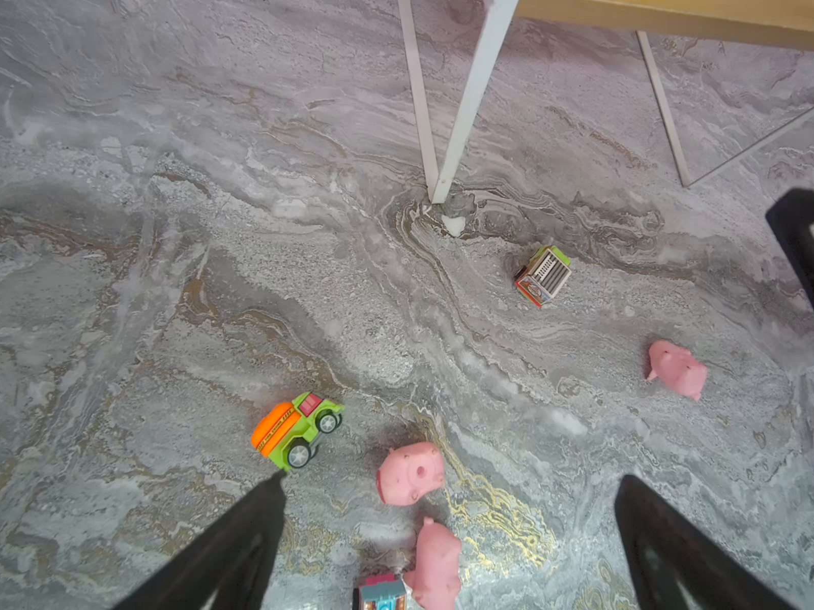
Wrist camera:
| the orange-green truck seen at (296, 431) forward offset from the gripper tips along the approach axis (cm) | 8.9 |
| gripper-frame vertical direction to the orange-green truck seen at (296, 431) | down |
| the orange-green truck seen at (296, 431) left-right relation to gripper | left |
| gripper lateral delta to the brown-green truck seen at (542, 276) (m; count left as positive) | -0.070 |
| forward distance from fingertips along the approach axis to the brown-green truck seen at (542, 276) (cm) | 17.8 |
